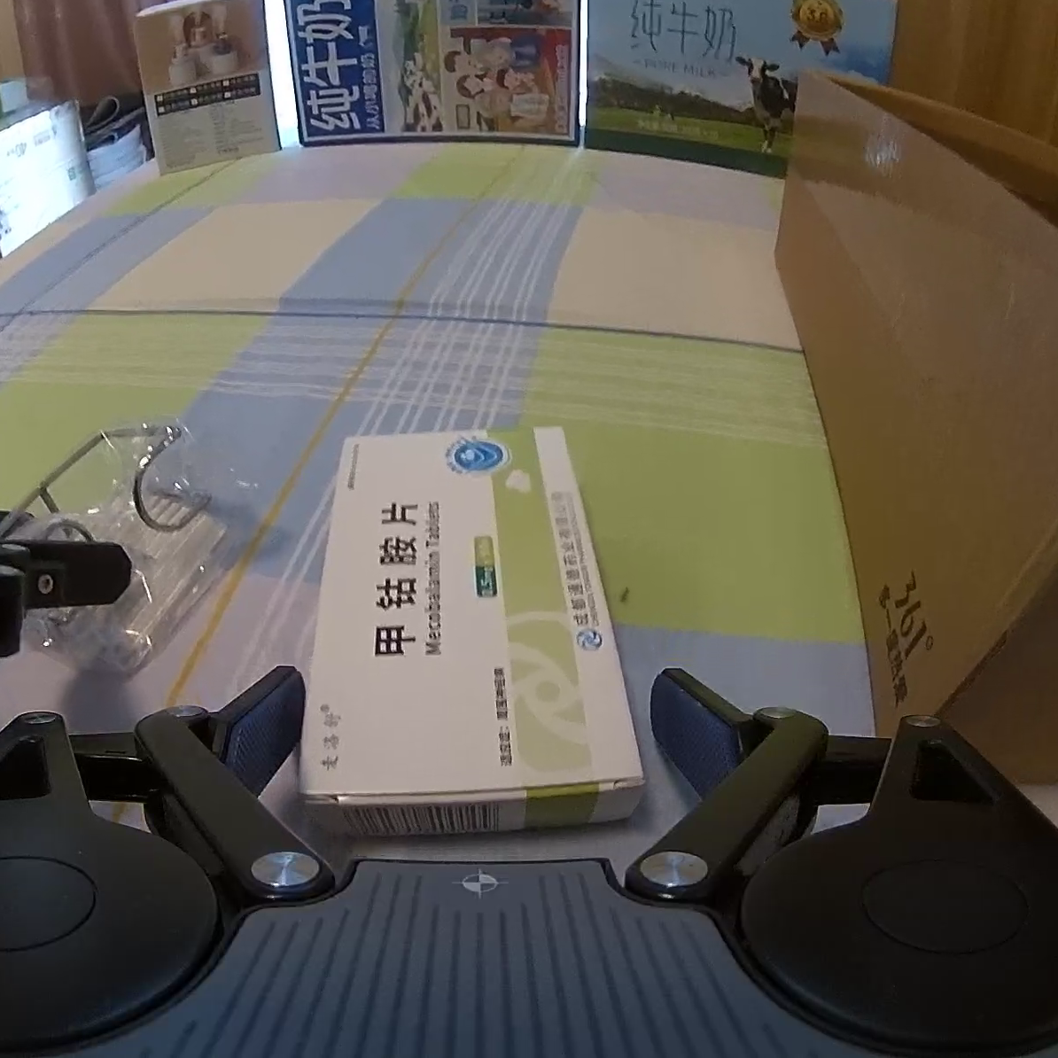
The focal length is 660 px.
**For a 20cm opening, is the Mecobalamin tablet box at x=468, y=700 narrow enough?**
yes

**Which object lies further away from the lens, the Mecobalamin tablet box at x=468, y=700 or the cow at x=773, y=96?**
the cow

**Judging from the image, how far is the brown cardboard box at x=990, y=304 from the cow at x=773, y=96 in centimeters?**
48cm

